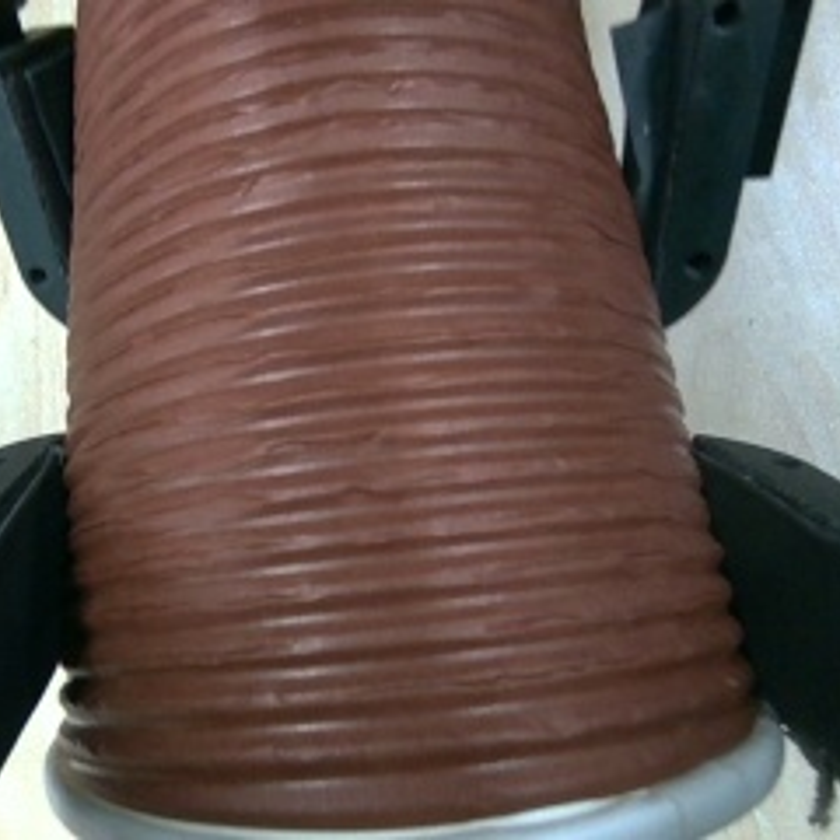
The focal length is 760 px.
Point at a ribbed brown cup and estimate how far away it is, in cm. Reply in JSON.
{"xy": [414, 631], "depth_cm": 6.0}
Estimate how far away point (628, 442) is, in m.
0.071
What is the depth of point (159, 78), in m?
0.079
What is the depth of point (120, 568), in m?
0.072
